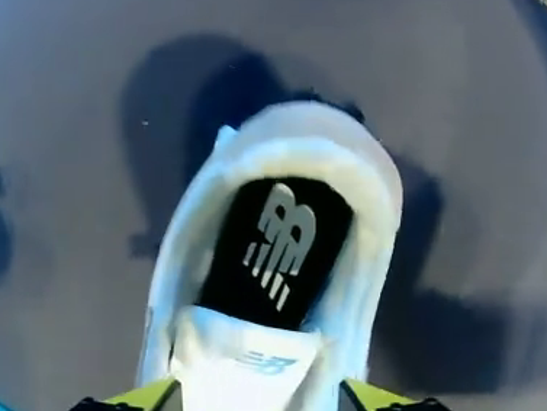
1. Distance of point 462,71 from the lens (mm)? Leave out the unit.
185
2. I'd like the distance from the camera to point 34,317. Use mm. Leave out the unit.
191
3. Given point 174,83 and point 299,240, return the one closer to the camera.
point 299,240
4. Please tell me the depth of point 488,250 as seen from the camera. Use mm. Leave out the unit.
198
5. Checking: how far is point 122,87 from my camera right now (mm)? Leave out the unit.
179
